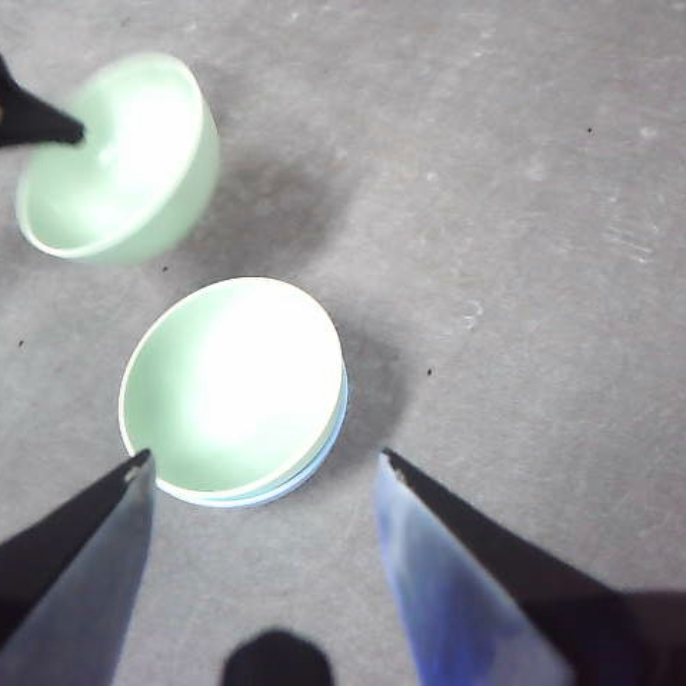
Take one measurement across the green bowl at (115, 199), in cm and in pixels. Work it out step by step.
Physical span ≈ 14.0 cm
Opposite edges: (66, 257), (194, 76)
Span in the image = sqrt((194 - 66)^2 + (257 - 76)^2) = 222 px
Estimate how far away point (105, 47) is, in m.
0.654
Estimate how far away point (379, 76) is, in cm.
56.2
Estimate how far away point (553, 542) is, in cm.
35.7
